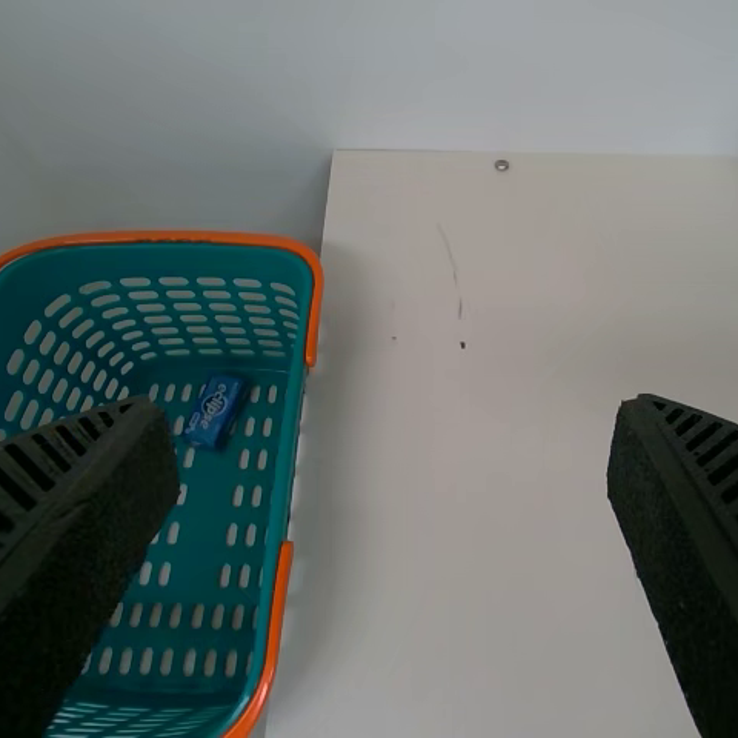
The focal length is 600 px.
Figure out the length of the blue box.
0.077 metres
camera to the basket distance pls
0.540 metres
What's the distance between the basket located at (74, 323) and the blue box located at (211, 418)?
0.151 metres
